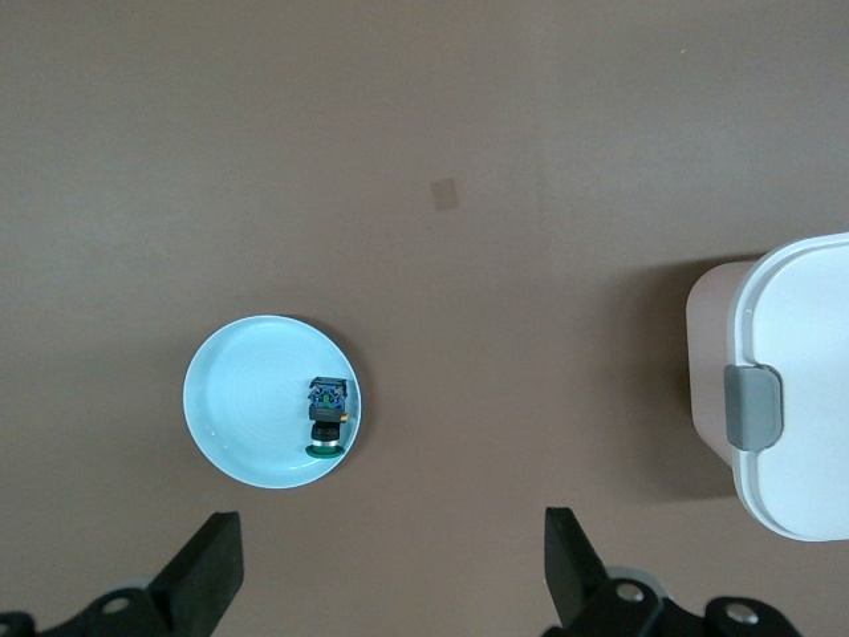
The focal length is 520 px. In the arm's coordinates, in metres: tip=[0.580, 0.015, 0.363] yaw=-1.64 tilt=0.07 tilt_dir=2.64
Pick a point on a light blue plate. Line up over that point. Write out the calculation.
Light blue plate: at (246, 405)
Where the gripper would land: (430, 328)
Error right in the picture: about -0.198 m
Error up in the picture: about -0.080 m
Picture right, in the arm's axes = (cos(yaw), sin(yaw)) = (cos(-1.64), sin(-1.64)) = (-0.069, -0.998)
Picture up, in the arm's axes = (-sin(yaw), cos(yaw)) = (0.998, -0.069)
Move = error right * picture right + error up * picture up = -0.198 * (-0.069, -0.998) + (-0.080) * (0.998, -0.069) = (-0.066, 0.203) m
New position = tip + move = (0.580, 0.015) + (-0.066, 0.203) = (0.514, 0.218) m
Length of the move = sqrt((-0.066)^2 + 0.203^2) = 0.213 m
Already lined up (within 0.02 m)? 0.213 >= 0.02, so no
